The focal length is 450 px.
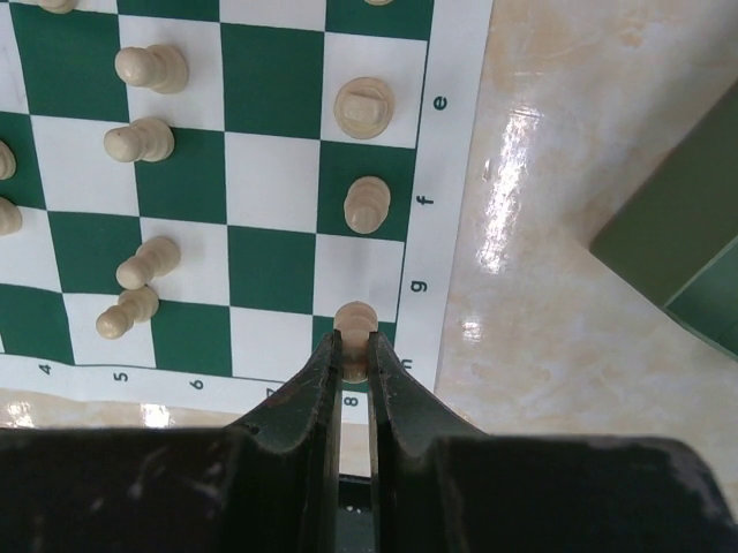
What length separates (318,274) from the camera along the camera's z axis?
0.192 m

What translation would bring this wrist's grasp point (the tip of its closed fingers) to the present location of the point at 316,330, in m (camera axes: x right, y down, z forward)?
(-0.020, 0.002, 0.053)

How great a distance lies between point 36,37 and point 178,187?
69 millimetres

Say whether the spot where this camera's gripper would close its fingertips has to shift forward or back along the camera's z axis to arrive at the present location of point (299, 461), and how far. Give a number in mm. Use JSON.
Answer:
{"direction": "back", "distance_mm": 107}

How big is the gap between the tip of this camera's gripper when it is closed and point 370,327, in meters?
0.010

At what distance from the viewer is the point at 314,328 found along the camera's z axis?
0.661 ft

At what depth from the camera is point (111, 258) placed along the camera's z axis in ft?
0.633

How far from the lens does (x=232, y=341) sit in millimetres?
206

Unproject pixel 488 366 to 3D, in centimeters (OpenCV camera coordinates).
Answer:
(5.5, 4.0, 20.6)

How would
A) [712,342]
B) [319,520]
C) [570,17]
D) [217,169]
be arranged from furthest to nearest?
[217,169] > [570,17] > [712,342] > [319,520]

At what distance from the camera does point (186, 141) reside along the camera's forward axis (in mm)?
174

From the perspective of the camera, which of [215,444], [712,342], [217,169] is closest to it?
[215,444]

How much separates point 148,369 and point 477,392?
15.7 cm

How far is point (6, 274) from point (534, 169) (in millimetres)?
230

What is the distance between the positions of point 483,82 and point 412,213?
0.178 feet

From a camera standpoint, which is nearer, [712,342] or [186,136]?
[712,342]

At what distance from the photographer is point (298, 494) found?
50 millimetres

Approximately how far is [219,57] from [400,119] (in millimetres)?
69

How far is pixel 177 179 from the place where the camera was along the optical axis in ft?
0.589

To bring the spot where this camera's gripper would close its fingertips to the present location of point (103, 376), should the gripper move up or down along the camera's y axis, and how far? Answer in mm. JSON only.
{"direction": "down", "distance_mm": 26}

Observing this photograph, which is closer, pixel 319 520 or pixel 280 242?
pixel 319 520

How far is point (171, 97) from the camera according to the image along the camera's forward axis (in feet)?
0.552

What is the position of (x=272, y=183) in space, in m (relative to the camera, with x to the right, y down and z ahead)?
(-0.038, -0.038, 0.178)

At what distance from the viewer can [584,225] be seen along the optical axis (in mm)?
180

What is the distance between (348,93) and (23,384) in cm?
21.8

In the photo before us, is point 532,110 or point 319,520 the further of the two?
point 532,110

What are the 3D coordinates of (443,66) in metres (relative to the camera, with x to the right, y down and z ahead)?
(0.027, -0.076, 0.160)
